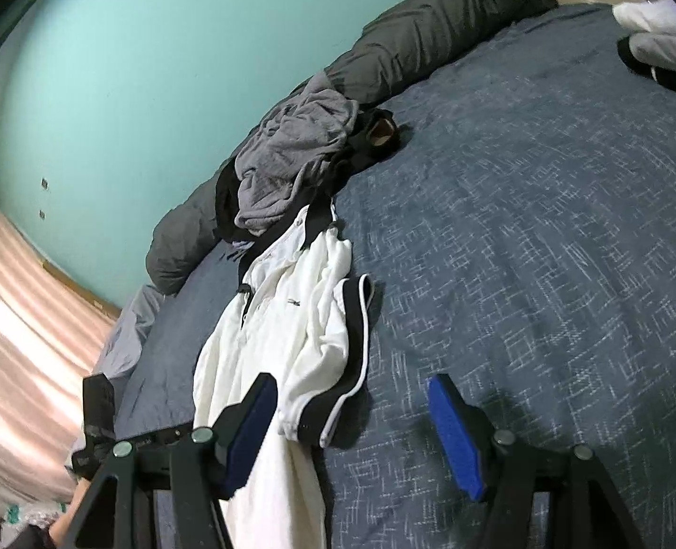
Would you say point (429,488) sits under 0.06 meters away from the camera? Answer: No.
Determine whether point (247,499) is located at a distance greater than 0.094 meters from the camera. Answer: Yes.
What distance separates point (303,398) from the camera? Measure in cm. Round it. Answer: Looks like 17 centimeters.
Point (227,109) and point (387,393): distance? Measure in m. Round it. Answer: The distance is about 1.14 meters.
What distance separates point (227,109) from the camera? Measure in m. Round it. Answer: Looks like 0.93 meters.
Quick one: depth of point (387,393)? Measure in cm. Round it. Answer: Depth: 17 centimeters.
